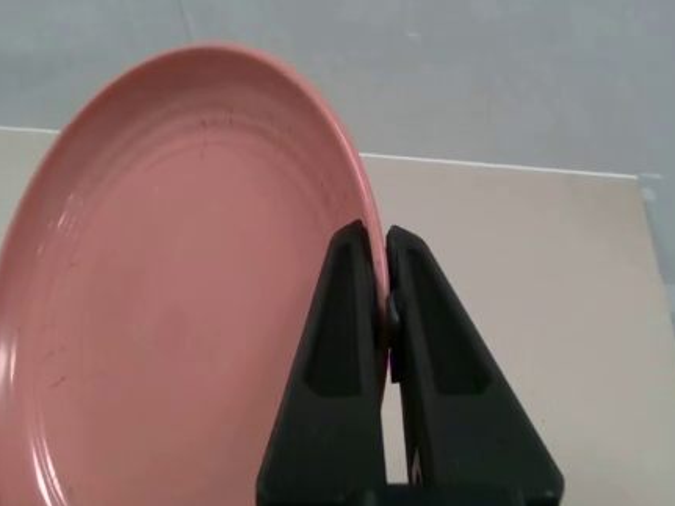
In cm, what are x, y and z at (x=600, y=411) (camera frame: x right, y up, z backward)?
(18.7, -11.3, -35.9)

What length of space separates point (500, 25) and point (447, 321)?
22.64 inches

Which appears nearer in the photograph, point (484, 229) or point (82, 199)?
point (82, 199)

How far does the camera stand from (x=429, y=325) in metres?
0.092

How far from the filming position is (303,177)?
14.4 cm

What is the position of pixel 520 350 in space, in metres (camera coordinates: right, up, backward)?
(0.149, -0.080, -0.414)

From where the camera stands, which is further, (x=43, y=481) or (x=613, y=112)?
(x=613, y=112)

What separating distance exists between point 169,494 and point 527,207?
52.7cm

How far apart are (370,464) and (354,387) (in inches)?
0.56

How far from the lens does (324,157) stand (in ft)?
0.444

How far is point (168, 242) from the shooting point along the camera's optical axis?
0.169m

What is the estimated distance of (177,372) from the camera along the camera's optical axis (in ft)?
0.535

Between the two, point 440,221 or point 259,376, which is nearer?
point 259,376

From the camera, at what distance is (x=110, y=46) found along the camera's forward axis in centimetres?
78.8

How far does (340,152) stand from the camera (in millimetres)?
125

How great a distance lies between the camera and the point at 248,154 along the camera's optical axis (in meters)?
0.155

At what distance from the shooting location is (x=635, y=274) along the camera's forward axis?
0.477 m

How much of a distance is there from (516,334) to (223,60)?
1.168 feet

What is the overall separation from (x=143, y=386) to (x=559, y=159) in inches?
24.24

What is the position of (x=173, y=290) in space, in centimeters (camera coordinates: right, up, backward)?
(-5.4, -1.3, -16.7)

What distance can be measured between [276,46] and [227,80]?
1.895 feet
